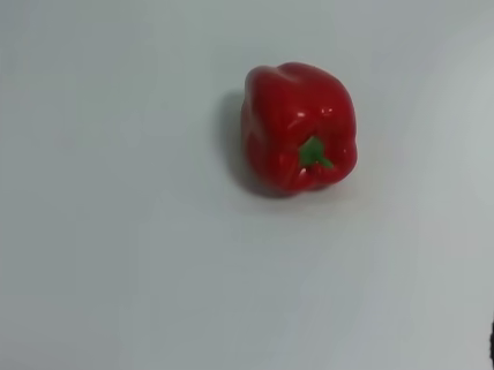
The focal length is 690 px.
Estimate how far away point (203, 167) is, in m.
0.470
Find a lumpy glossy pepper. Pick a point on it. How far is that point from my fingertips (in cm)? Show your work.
Where the fingertips would meet: at (248, 311), depth ≈ 12.0 cm
Lumpy glossy pepper: at (301, 130), depth ≈ 42.4 cm
Forward = object depth - fingertip depth = 42.4 - 12.0 = 30.4 cm
Right of the fingertips ≈ 4.5 cm
Down from the fingertips ≈ -3.2 cm
Total distance = √(forward² + right² + down²) = √(30.4² + 4.5² + (-3.2)²) = 30.9 cm
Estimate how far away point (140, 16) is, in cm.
56.9
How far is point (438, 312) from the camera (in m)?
0.405
